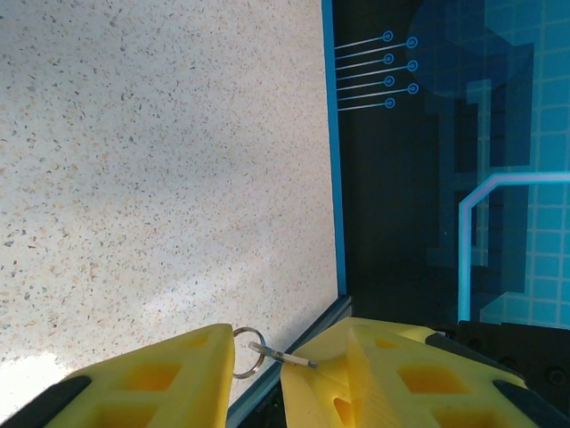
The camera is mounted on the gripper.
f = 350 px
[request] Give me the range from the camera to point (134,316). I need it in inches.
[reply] about 10.8in
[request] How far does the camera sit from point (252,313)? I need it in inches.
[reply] about 16.3in
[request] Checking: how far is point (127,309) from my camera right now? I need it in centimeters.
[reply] about 27.1cm
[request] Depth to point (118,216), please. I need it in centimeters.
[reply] about 26.2cm
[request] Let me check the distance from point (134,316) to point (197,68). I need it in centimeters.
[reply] about 23.1cm
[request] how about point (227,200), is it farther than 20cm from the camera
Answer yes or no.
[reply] yes
